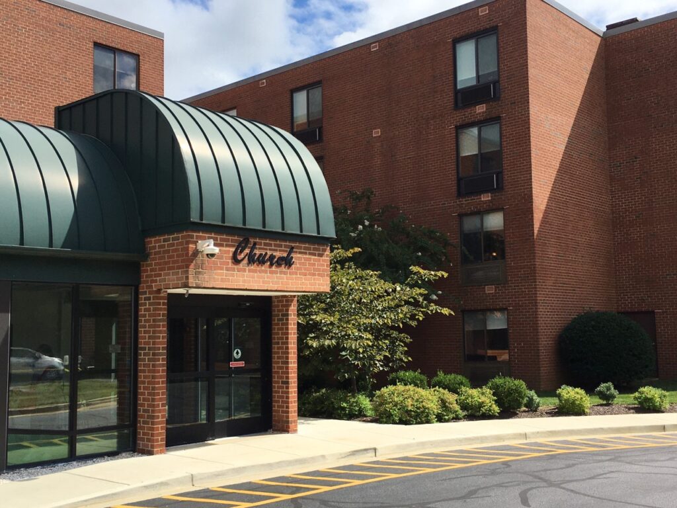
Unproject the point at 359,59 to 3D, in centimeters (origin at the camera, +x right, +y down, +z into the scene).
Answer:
(77, -699, 2827)

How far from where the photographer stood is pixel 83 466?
1144 cm

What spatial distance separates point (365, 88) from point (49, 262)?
1816cm

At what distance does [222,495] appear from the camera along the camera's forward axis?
9.92 meters

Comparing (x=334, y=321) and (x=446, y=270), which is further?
(x=446, y=270)

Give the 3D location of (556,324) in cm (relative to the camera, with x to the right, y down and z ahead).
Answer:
(654, 211, 2362)

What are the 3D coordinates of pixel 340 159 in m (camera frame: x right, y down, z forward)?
(0.08, -3.44, 28.56)

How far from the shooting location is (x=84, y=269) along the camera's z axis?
1210cm

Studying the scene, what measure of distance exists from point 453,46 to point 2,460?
63.9 ft

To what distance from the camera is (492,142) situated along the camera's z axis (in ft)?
80.5

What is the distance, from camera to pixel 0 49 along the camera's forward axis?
64.2 feet

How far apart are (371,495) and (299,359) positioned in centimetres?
932

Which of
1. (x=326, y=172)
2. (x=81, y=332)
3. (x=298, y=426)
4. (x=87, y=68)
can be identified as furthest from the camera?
(x=326, y=172)

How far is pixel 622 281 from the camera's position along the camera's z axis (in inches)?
1047

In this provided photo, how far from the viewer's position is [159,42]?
76.7 feet

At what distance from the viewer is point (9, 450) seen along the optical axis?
1115cm

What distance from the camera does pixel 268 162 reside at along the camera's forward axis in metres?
13.6

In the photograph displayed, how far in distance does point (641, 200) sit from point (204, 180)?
1846 cm

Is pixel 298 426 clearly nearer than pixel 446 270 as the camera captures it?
Yes

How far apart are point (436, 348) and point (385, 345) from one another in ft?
21.1

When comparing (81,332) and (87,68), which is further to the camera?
(87,68)

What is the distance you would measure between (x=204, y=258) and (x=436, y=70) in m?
16.1

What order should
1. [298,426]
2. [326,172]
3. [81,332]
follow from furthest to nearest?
[326,172], [298,426], [81,332]
